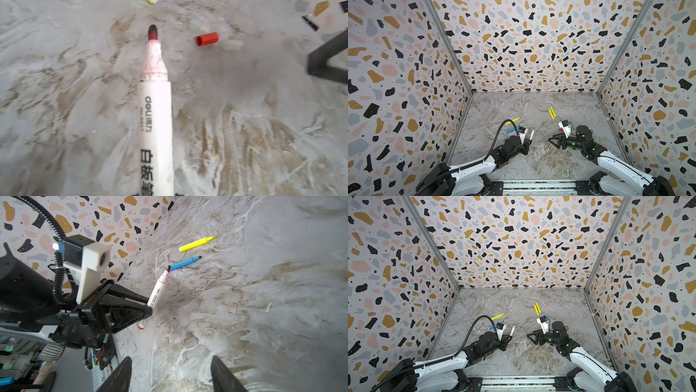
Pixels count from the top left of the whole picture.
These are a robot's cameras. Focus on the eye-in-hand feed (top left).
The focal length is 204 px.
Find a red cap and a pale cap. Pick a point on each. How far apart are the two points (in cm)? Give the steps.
Red cap: at (207, 39), depth ≈ 32.6 cm
Pale cap: at (230, 45), depth ≈ 34.5 cm
Offset in the image plane ≈ 4.6 cm
Depth offset = 34.5 - 32.6 = 1.9 cm
Distance = √(offset in the image plane² + depth offset²) = √(4.6² + 1.9²) = 5.0 cm
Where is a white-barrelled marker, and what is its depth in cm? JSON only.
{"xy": [155, 123], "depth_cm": 8.0}
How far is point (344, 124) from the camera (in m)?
0.371
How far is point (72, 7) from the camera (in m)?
0.274
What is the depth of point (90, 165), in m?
0.192
